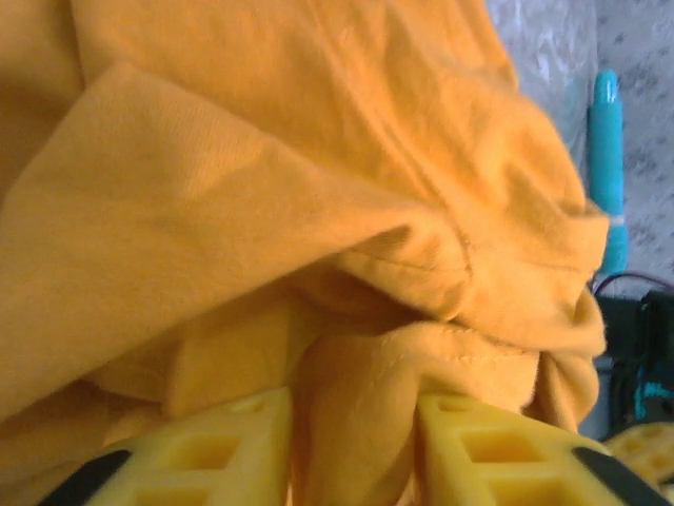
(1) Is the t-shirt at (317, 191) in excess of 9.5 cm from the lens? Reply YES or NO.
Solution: NO.
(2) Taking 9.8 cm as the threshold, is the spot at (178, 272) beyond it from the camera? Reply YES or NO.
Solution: NO.
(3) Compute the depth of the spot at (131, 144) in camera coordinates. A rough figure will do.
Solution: Approximately 7 cm.
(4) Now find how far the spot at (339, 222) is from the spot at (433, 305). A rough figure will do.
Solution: Approximately 3 cm.
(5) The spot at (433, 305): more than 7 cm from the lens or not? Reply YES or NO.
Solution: YES.
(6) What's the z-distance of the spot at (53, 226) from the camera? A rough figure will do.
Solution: Approximately 7 cm.
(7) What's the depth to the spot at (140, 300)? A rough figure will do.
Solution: Approximately 7 cm.
